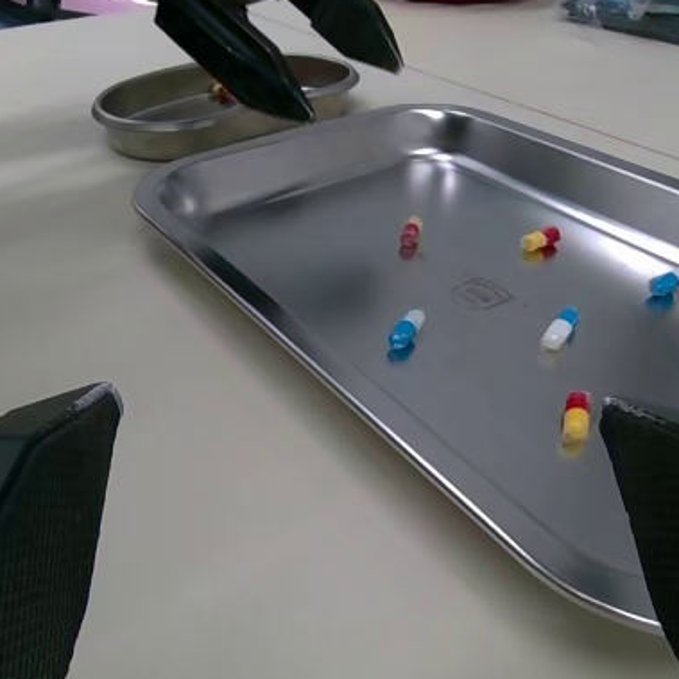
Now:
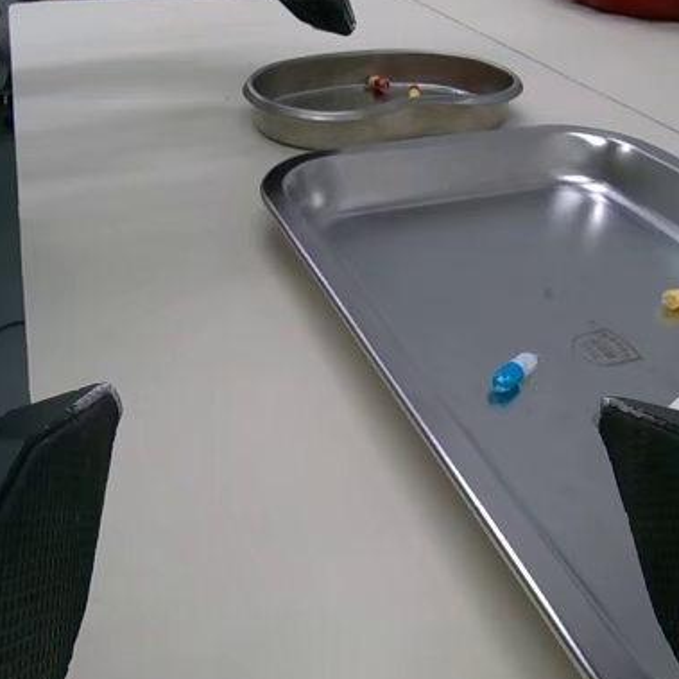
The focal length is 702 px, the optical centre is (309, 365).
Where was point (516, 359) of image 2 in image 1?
[407, 317]
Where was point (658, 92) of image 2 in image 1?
[479, 66]
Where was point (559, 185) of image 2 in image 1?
[411, 159]
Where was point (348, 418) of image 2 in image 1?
[265, 399]
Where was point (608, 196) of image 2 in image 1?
[455, 162]
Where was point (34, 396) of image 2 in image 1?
out of view
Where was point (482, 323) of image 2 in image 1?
[369, 292]
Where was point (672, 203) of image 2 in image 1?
[511, 160]
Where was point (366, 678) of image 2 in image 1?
[336, 620]
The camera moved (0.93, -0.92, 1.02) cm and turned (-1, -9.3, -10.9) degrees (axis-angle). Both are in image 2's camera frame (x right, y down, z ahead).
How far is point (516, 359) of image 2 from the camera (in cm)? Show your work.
Same point in image 1: (407, 317)
Lens distortion: small
With the camera's turn undone = (407, 317) rotated by (1, 9.3, 10.9) degrees = (535, 334)
Shift in y = 334 - 359 = -25 px
Pixels from centre = 334 - 365 = -31 px
Depth = (focal length × move down - pixels from centre × move ahead) / shift = (702 × (-0.92) - (-31) × 1.02) / (-25) = (-645.84 - (-31.62)) / (-25) = -614.22 / (-25) = 24.6 cm
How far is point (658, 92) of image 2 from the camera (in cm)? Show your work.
Same point in image 1: (479, 66)
Lens distortion: small
With the camera's turn undone = (479, 66) rotated by (1, 9.3, 10.9) degrees = (667, 84)
Shift in x = 667 - 658 = 9 px, too small to triangulate
Estimated depth ≈ 49.7 cm
